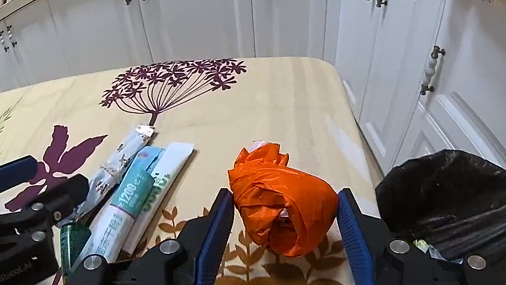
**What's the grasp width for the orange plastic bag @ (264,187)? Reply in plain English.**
The breadth of the orange plastic bag @ (264,187) is about 35 millimetres.

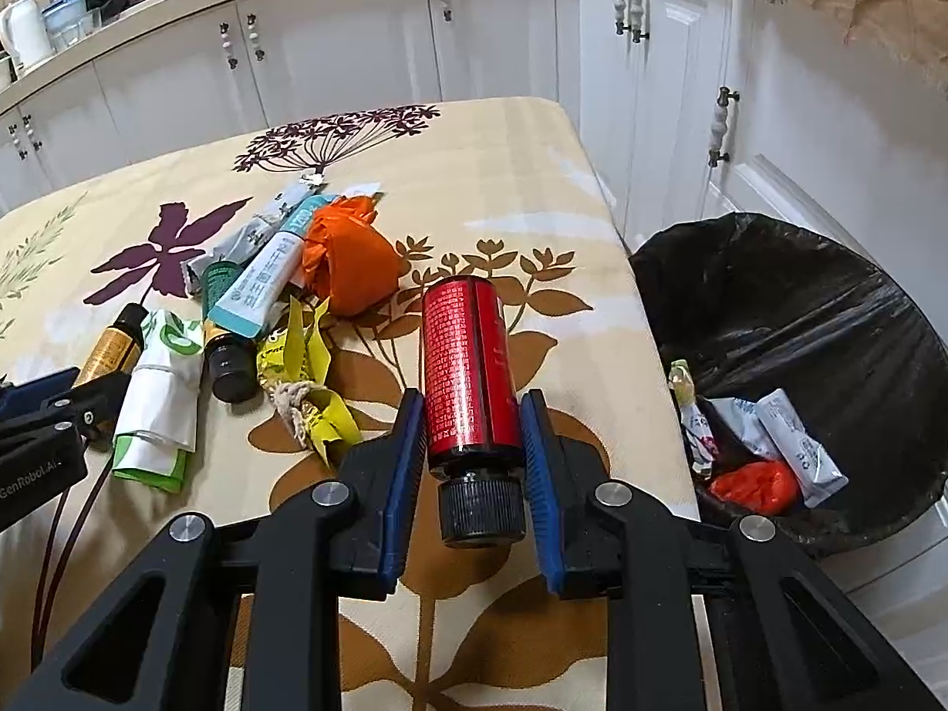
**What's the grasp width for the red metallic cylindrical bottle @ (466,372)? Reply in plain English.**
The breadth of the red metallic cylindrical bottle @ (466,372) is about 21 millimetres.

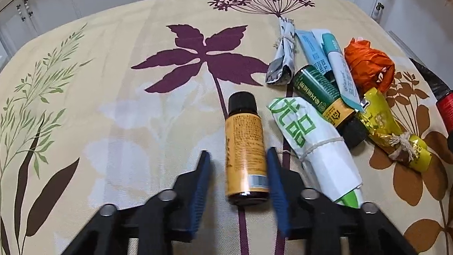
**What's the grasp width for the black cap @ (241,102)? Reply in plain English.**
The breadth of the black cap @ (241,102) is about 18 millimetres.

